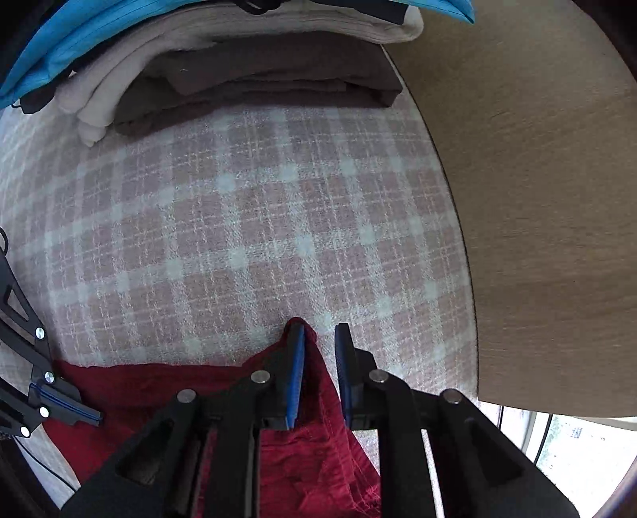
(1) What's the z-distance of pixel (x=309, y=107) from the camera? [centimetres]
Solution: 16.4 cm
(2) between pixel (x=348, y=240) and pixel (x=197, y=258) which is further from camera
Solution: pixel (x=348, y=240)
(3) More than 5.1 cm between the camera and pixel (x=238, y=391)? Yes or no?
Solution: yes
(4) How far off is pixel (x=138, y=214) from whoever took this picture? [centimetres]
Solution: 13.1 cm
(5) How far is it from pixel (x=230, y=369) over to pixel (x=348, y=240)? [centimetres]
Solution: 11.4 cm
